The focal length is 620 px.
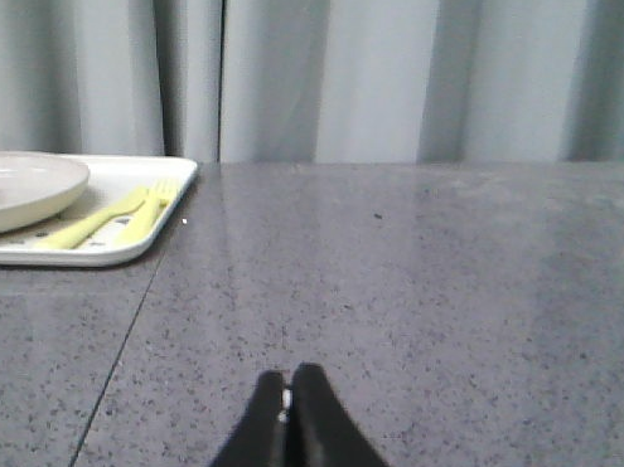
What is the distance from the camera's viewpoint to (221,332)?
33.6cm

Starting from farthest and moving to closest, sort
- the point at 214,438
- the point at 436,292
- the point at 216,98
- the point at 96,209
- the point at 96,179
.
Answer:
the point at 216,98, the point at 96,179, the point at 96,209, the point at 436,292, the point at 214,438

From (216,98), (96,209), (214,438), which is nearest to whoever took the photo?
(214,438)

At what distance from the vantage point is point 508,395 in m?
0.291

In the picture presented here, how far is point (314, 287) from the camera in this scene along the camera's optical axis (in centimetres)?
39.6

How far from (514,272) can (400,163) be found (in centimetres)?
30.8

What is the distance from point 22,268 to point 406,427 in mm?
281

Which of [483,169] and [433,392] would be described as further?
[483,169]

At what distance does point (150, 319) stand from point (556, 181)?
1.532 ft

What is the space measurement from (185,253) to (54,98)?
371 mm

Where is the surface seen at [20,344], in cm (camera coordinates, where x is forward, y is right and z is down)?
(31.9, -15.2, 5.8)

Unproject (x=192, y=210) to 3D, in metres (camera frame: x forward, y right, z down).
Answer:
(0.533, -0.104, -0.020)

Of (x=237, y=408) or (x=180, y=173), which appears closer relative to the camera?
(x=237, y=408)

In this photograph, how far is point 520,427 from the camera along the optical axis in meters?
0.269

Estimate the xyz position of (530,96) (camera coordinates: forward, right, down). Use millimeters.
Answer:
(727, 248, -156)

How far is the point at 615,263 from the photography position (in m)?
0.446

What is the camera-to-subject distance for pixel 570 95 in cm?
71.6

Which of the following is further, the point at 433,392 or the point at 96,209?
the point at 96,209

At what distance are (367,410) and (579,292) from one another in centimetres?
19.3

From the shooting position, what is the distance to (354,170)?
0.677 m

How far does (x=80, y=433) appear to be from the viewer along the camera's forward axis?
10.01 inches

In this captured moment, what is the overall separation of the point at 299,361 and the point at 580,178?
0.469 metres

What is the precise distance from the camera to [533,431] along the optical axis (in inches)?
10.54
